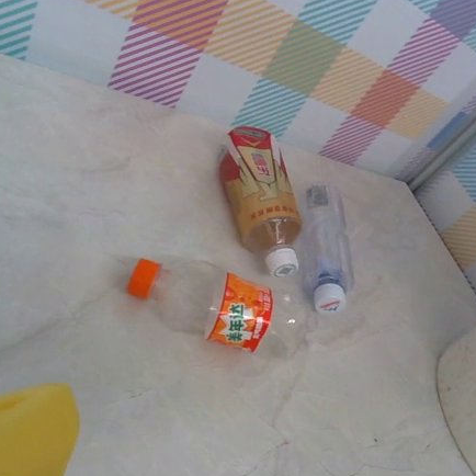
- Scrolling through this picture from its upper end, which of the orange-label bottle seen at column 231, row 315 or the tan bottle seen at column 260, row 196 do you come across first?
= the tan bottle
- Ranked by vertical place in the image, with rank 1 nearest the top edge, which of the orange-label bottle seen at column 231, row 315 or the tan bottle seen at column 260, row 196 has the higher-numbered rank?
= the orange-label bottle
